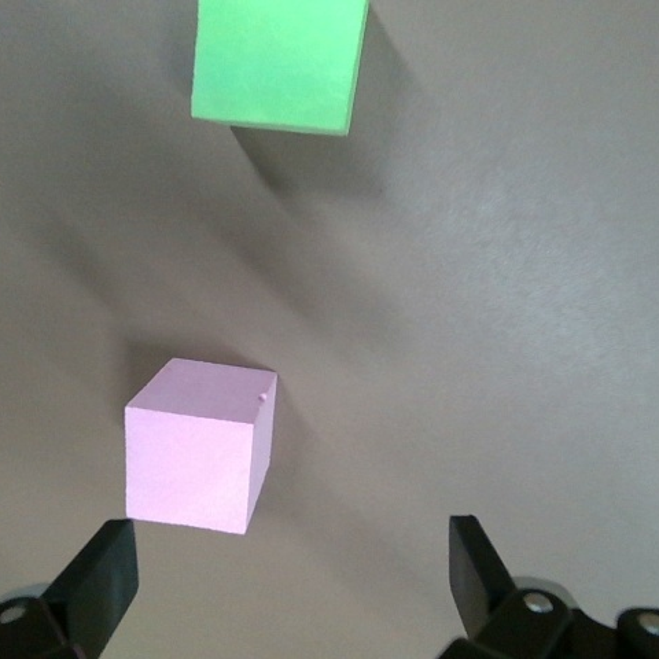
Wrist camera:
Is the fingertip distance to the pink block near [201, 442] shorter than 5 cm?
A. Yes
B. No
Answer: B.
